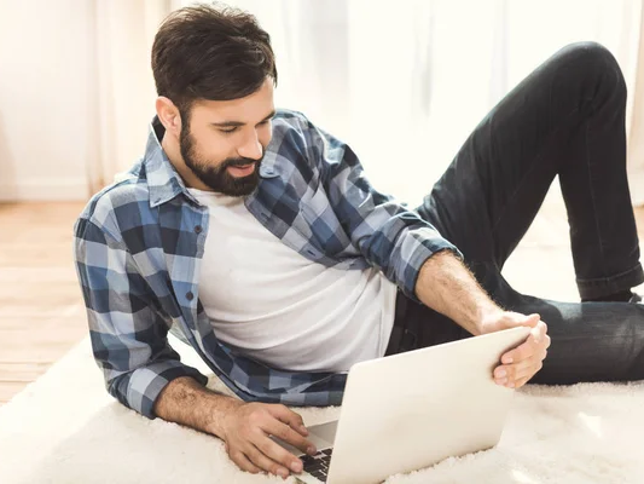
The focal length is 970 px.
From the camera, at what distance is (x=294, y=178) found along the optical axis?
5.09 feet

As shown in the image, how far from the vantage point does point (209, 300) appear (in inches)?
58.6

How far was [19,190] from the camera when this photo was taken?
3712 millimetres

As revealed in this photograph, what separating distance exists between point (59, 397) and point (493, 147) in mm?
880

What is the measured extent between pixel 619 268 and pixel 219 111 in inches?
30.2

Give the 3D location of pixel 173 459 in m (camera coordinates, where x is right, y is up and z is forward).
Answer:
(-0.22, -0.32, 1.41)

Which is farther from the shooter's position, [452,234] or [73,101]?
[73,101]

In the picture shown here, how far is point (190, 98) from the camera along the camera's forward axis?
55.5 inches

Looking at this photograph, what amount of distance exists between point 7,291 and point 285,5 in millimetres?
1502

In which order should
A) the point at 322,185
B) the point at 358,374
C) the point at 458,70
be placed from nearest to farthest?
the point at 358,374
the point at 322,185
the point at 458,70

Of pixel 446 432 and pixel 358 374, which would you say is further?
pixel 446 432

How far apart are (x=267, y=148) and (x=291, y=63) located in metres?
1.98

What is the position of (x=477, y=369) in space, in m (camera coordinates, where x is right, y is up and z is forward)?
(0.20, -0.16, 1.23)

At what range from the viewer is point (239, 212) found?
1.51 meters

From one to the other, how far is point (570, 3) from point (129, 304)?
7.83ft

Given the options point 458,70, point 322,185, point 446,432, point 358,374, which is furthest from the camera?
point 458,70

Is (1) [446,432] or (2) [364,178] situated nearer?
(1) [446,432]

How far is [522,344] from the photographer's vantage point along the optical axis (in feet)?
4.03

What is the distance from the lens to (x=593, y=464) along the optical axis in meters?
1.38

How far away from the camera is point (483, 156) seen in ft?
5.55

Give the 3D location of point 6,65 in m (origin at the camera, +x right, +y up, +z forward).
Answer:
(-1.19, 0.66, 3.66)

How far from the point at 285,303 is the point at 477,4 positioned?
2.13m

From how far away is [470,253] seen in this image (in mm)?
1677
